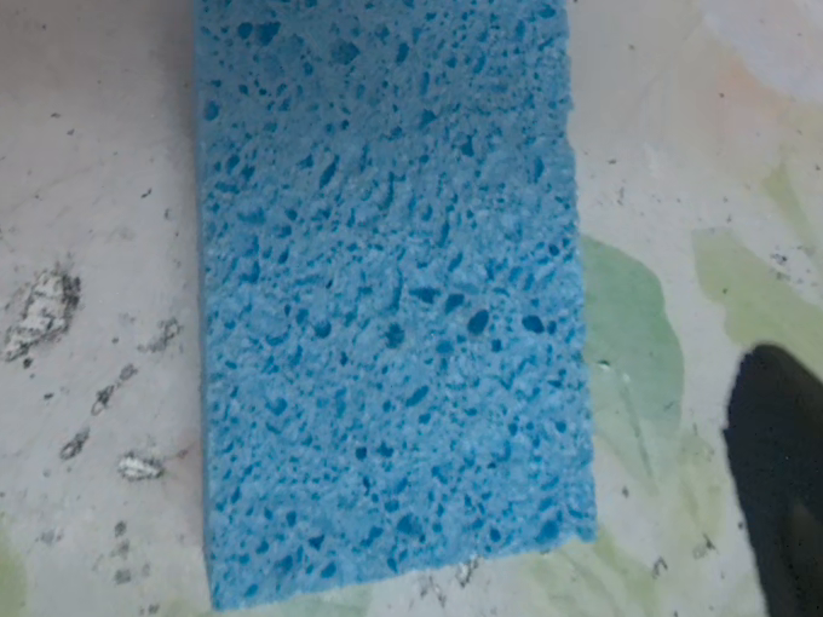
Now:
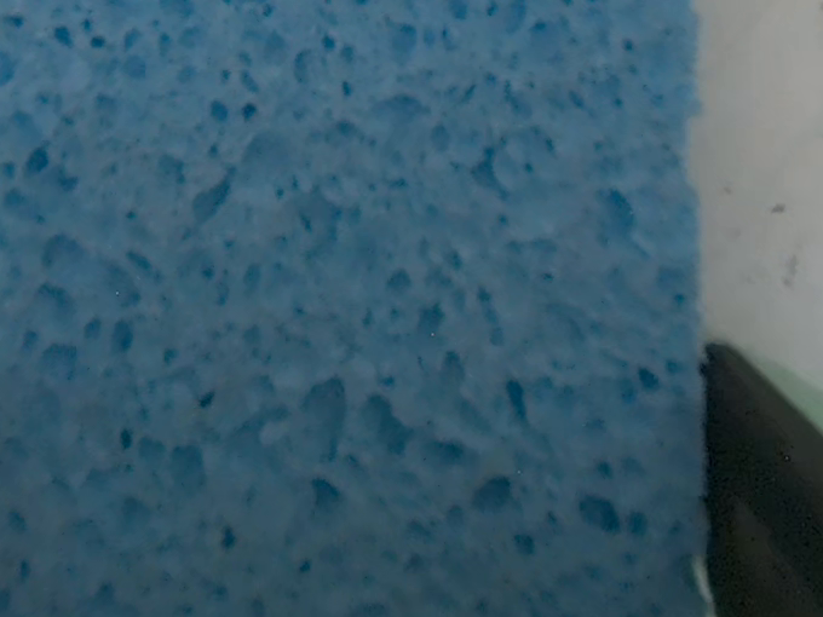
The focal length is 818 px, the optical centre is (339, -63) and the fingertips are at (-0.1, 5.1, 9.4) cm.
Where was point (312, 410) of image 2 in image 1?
[384, 286]
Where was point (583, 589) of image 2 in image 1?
[526, 370]
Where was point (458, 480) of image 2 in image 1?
[460, 315]
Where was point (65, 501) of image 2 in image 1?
[255, 355]
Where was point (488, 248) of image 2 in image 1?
[472, 191]
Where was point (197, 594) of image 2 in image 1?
[330, 392]
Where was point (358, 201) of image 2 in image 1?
[404, 170]
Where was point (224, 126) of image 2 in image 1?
[332, 134]
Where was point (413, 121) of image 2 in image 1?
[430, 124]
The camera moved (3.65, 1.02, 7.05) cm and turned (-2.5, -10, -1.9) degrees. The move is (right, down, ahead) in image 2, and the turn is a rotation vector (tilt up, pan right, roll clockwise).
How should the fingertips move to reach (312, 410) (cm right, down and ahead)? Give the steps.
Match in image 1: (384, 286)
Lens distortion: small
Corrected for the turn = (384, 286) rotated by (2.5, 10, 1.9) degrees = (517, 256)
Shift in x = 517 − 312 = 205 px
Pixels from centre = 517 − 339 = 178 px
Depth = (focal length × move right − pixels from centre × move ahead) ÷ shift = (818 × 3.65 − 178 × 7.05) ÷ 205 = (2985.7 − 1254.9) ÷ 205 = 1730.8 ÷ 205 = 8.4 cm
Right of the camera ≈ -0.3 cm
Down from the camera ≈ 4.6 cm
From the fingertips = (right, down, depth) − fingertips = (-0.3, 4.6, 8.4) − (-0.1, 5.1, 9.4) = (-0.2, -0.5, -1.0) cm
Between the fingers? yes
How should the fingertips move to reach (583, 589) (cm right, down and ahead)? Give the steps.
Match in image 1: (526, 370)
Lens distortion: small
Corrected for the turn = (526, 370) rotated by (2.5, 10, 1.9) degrees = (663, 356)
Shift in y = 356 − 589 = -233 px
Pixels from centre = 356 − (-63) = 419 px
Depth = (focal length × move down − pixels from centre × move ahead) ÷ shift = (818 × 1.02 − 419 × 7.05) ÷ (-233) = (834.36 − 2953.95) ÷ (-233) = -2119.59 ÷ (-233) = 9.1 cm
Right of the camera ≈ 2.7 cm
Down from the camera ≈ 6.8 cm
From the fingertips = (right, down, depth) − fingertips = (2.7, 6.8, 9.1) − (-0.1, 5.1, 9.4) = (2.8, 1.7, -0.3) cm
Between the fingers? maybe
